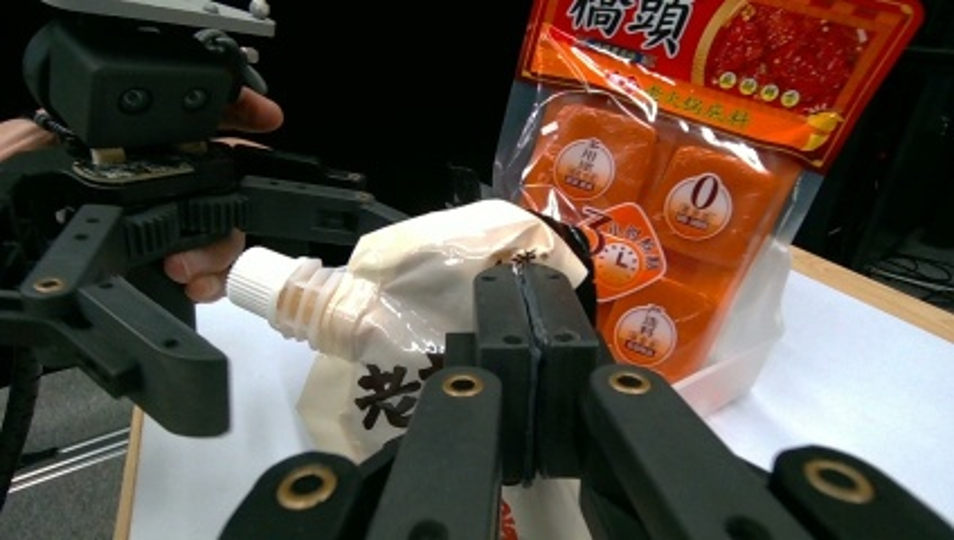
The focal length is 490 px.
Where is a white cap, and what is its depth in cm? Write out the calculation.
Position in the image: (264, 268)
Endpoints: (246, 306), (274, 253)
Span in pixels = √((274 - 246)² + (306 - 253)²) = 60 px
Physical span ≈ 1.4 cm
Distance = focal length · physical span / span in pixels = 490 · 1.4 / 60 = 11.4 cm
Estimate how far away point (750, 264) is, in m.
0.283
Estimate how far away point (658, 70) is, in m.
0.277
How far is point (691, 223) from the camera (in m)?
0.277
